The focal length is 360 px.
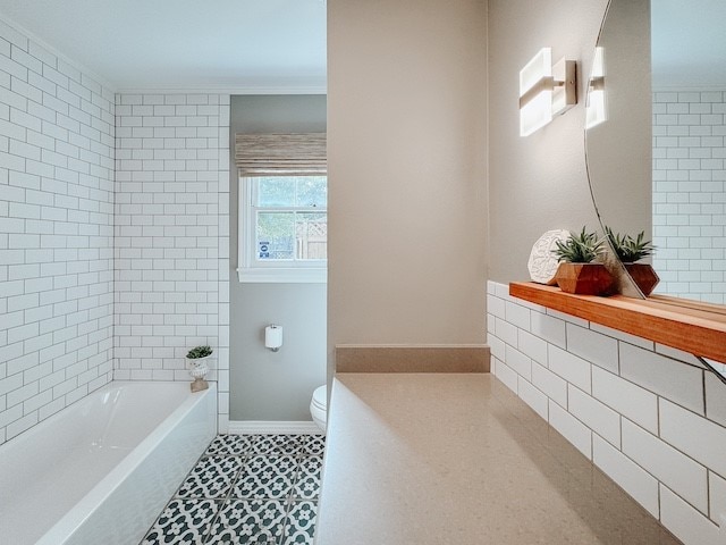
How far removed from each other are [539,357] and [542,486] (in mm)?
391

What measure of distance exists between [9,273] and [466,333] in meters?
2.47

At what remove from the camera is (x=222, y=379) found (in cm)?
284

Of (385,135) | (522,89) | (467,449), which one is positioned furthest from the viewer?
(385,135)

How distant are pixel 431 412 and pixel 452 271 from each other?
572 millimetres

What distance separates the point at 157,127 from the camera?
280 centimetres

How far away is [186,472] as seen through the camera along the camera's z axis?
2.29 meters

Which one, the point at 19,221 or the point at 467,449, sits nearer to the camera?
the point at 467,449

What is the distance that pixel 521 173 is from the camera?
1.14 metres

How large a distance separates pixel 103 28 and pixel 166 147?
0.82 metres

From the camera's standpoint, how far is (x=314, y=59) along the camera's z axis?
2463 mm

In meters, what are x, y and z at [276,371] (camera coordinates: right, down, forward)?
(-0.68, 0.78, 2.85)

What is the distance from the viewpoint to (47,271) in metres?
2.26

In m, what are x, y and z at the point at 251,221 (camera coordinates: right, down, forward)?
(-0.88, -0.40, 2.86)

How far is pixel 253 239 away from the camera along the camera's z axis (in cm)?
287

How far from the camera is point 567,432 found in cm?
87

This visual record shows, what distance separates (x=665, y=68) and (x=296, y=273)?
2.49m

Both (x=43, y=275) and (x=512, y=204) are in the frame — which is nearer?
(x=512, y=204)

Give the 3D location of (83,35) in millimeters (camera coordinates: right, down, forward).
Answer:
(-1677, -1419, 2168)

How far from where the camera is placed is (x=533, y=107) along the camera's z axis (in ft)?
3.32

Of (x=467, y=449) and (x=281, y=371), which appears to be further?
(x=281, y=371)

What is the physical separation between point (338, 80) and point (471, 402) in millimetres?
1260

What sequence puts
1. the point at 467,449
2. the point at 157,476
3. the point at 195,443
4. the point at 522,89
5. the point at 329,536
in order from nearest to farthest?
1. the point at 329,536
2. the point at 467,449
3. the point at 522,89
4. the point at 157,476
5. the point at 195,443
